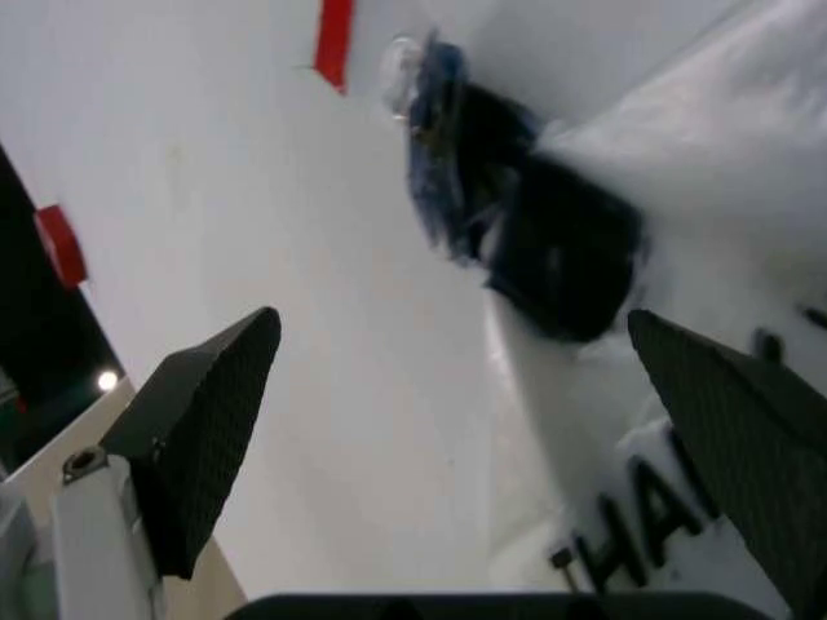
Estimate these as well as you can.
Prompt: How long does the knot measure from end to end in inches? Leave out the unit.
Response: 4.6

